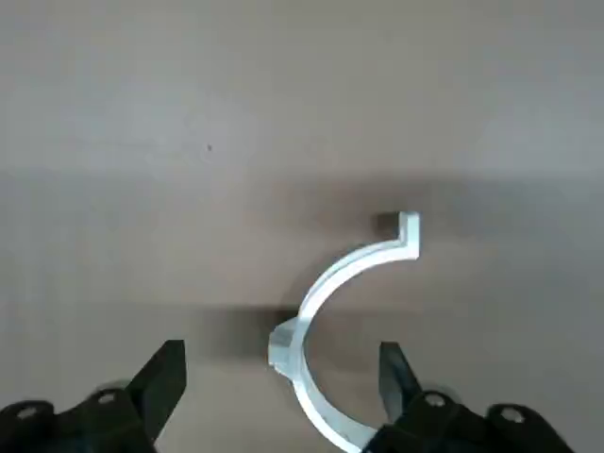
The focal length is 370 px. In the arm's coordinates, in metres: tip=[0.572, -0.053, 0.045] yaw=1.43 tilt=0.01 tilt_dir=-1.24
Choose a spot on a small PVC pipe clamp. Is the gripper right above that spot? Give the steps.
Small PVC pipe clamp: at (349, 434)
Spot straight below the gripper: (290, 314)
Error right in the picture ≈ 0.031 m
Error up in the picture ≈ -0.063 m
Picture right, in the arm's axes = (cos(yaw), sin(yaw)) = (cos(1.43), sin(1.43)) = (0.140, 0.990)
Picture up, in the arm's axes = (-sin(yaw), cos(yaw)) = (-0.990, 0.140)
Move = error right × picture right + error up × picture up = 0.031 × (0.140, 0.990) + (-0.063) × (-0.990, 0.140) = (0.067, 0.022) m
Target = tip + move = (0.572, -0.053) + (0.067, 0.022) = (0.639, -0.031) m
Length of the move = √(0.067² + 0.022²) = 0.071 m
Lined up (within 0.02 m)? 0.071 ≥ 0.02, so no
